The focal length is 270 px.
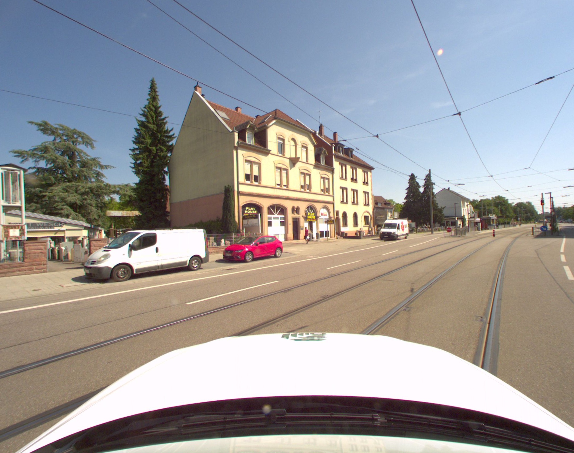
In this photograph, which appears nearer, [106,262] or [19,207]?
[106,262]

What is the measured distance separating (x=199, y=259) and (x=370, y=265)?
26.1 ft

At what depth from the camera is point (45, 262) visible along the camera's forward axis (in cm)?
1259

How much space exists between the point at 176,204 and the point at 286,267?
23179 mm

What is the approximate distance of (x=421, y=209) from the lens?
246 ft

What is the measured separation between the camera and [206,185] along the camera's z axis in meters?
27.6

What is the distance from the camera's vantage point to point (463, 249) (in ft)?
56.5

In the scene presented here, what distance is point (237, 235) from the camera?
23703 millimetres

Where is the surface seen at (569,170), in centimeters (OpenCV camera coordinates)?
(3973, -785, 3667)

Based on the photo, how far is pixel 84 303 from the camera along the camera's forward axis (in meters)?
7.43

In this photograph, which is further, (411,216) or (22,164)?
(411,216)

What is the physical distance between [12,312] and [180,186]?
84.4ft

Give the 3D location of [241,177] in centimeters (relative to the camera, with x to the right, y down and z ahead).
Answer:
(-406, -440, 2520)

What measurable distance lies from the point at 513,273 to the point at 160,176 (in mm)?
35646

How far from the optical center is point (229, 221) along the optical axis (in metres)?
23.4

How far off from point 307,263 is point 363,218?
31122 mm

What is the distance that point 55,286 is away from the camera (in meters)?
10.0

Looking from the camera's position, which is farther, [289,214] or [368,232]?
[368,232]

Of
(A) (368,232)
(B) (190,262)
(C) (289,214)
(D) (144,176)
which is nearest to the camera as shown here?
(B) (190,262)

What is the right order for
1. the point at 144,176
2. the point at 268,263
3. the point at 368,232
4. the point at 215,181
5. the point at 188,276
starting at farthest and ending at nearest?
1. the point at 368,232
2. the point at 144,176
3. the point at 215,181
4. the point at 268,263
5. the point at 188,276

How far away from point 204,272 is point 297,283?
20.8 ft

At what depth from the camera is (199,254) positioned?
13.3 metres

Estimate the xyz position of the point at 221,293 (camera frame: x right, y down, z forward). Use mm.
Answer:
(-1709, 1760, 7383)
